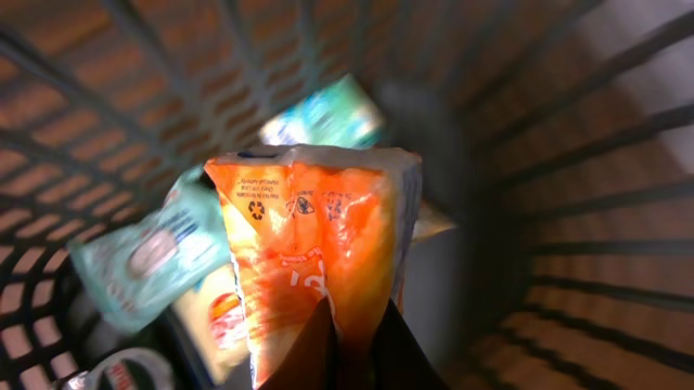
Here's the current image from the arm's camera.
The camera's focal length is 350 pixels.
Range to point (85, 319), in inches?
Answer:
10.5 inches
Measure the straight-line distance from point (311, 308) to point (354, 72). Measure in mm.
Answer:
216 millimeters
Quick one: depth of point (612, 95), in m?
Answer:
0.185 meters
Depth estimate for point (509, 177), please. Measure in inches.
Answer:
11.6 inches
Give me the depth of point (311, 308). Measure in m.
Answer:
0.092 meters
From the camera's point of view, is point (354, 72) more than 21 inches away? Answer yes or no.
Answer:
No
